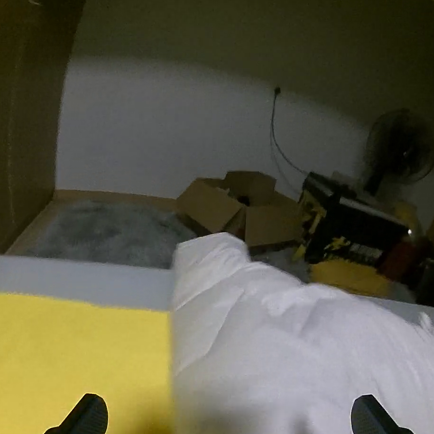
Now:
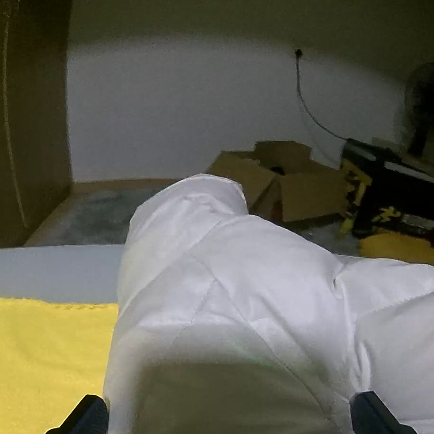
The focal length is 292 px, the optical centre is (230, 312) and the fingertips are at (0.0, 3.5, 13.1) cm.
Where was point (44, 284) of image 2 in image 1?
[79, 291]
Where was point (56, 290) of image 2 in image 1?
[92, 295]
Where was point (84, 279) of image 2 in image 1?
[112, 289]
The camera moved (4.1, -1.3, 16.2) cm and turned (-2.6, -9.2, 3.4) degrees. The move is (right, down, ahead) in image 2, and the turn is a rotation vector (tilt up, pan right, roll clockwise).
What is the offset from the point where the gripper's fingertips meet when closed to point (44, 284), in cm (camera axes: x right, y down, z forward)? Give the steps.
In image 1: (79, 291)
Lens distortion: too large to triangulate
Estimated depth ≈ 27.2 cm
Right of the camera ≈ -20.5 cm
Down from the camera ≈ -3.0 cm
Offset = (right, down, depth) - fingertips = (-20.5, -3.0, 27.2) - (0.0, 3.5, 13.1) = (-20.5, -6.5, 14.1) cm
Would the fingertips close on that exact spot? no
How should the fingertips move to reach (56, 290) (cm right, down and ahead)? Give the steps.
In image 1: (92, 295)
Lens distortion: too large to triangulate
Estimated depth ≈ 26.8 cm
Right of the camera ≈ -18.4 cm
Down from the camera ≈ -2.4 cm
Offset = (right, down, depth) - fingertips = (-18.4, -2.4, 26.8) - (0.0, 3.5, 13.1) = (-18.4, -5.9, 13.7) cm
Would the fingertips close on that exact spot? no
